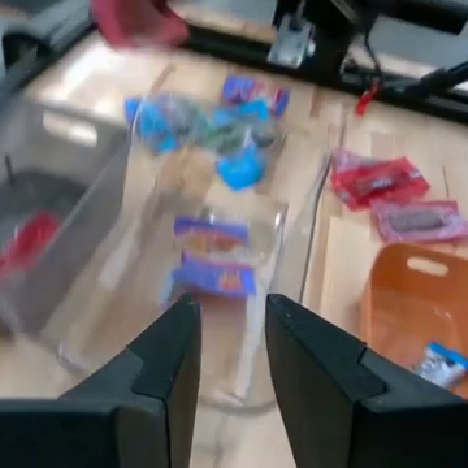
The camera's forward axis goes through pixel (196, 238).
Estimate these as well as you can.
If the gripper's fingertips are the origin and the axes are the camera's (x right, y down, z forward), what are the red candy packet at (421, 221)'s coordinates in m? (0.233, -0.037, 0.342)
